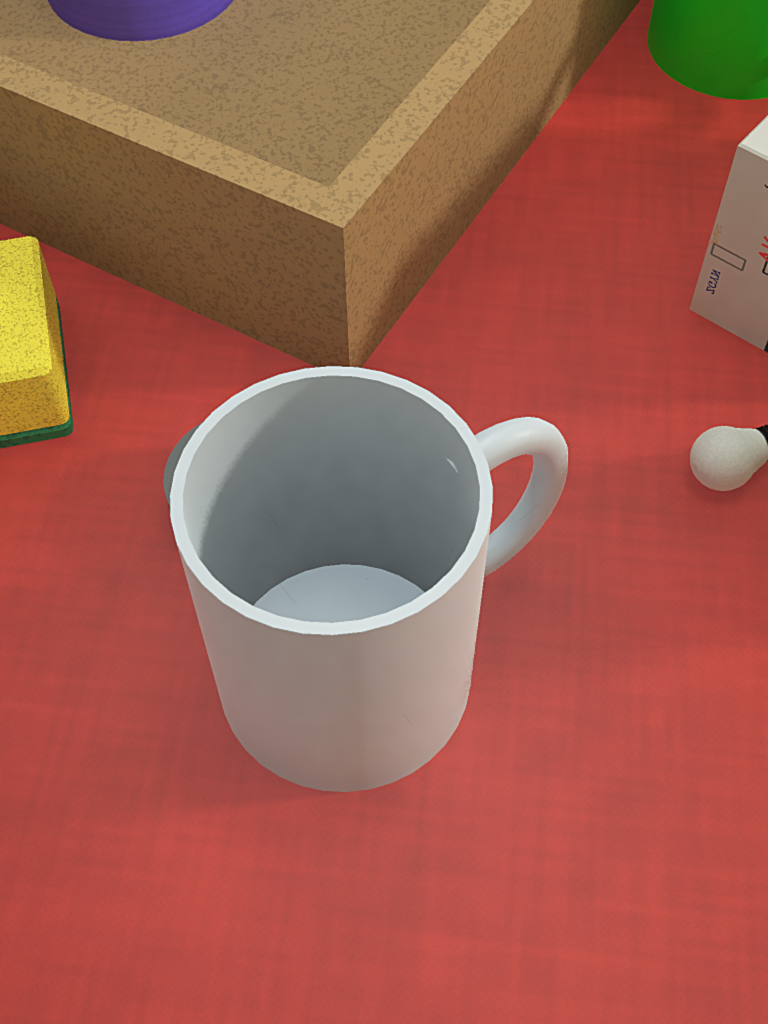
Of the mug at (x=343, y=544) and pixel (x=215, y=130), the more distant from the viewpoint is pixel (x=215, y=130).
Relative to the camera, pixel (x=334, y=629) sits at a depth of 10.9 in.
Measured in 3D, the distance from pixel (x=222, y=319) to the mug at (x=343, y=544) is 4.6 in.
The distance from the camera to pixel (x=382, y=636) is 11.1 in.
